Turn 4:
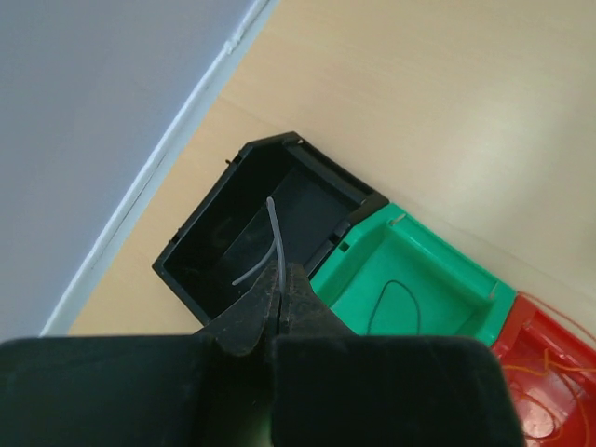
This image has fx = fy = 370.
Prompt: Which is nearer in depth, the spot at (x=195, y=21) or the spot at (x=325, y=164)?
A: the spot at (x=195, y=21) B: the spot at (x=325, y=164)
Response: B

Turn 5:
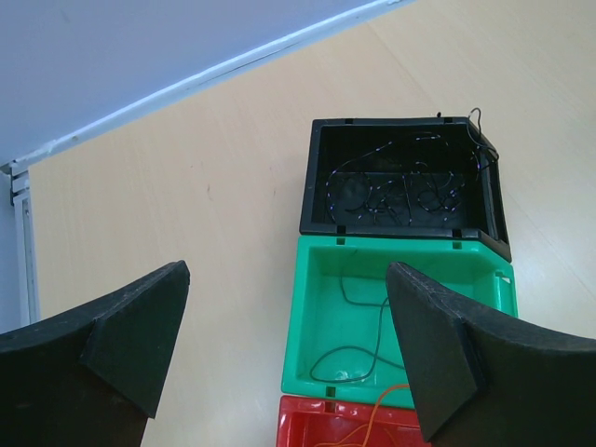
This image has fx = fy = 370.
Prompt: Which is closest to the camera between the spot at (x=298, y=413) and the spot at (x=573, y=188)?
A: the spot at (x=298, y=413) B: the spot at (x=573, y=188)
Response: A

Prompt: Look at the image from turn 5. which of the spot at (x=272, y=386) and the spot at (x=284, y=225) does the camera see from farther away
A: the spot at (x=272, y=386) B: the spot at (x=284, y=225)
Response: B

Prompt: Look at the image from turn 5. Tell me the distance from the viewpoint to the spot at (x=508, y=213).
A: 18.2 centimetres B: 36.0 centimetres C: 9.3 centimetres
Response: B

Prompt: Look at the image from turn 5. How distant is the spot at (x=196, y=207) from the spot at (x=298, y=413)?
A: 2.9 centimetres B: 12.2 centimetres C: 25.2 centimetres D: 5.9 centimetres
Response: C

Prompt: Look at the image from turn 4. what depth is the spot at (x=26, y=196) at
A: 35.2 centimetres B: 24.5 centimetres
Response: A

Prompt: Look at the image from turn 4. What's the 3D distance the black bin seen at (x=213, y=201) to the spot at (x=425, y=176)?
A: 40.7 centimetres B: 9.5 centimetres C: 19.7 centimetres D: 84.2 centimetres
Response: C

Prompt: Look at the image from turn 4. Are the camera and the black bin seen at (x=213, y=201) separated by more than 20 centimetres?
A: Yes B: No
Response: A

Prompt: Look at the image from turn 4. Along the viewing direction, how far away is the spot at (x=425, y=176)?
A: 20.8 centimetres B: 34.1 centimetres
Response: B

